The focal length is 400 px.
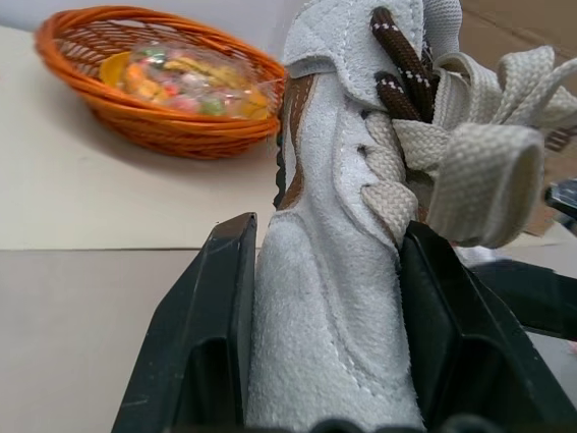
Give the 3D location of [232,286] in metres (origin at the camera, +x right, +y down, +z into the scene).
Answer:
(-0.010, 0.012, 0.068)

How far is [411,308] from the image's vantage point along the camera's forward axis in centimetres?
7.5

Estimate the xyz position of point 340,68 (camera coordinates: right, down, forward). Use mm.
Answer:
(13, -37, 99)

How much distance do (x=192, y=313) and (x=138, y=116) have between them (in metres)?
0.297

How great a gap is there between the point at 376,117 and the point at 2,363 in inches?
8.66

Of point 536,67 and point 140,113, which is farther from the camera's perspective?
point 140,113

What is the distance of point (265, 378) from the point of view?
7.4 centimetres

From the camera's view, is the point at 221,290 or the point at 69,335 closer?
the point at 221,290

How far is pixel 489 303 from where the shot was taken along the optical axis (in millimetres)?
66

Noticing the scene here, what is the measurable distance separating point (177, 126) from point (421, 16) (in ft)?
0.864

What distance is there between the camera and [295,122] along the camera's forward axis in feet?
0.347

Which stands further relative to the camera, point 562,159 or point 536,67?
point 562,159

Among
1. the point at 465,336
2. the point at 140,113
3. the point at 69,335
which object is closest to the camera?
the point at 465,336

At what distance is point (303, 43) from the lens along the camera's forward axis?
0.111 meters

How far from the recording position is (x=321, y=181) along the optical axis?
8.9 cm

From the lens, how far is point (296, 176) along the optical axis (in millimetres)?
100

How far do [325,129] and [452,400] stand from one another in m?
0.062

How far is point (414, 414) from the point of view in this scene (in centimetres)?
6.8

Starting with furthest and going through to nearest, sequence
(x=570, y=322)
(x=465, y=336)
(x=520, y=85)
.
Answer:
(x=570, y=322), (x=520, y=85), (x=465, y=336)

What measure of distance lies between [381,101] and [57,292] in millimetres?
231

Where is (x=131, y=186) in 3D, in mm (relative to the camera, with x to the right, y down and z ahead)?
(-135, -26, 342)

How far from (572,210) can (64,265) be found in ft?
0.890

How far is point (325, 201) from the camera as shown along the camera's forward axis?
0.280 ft
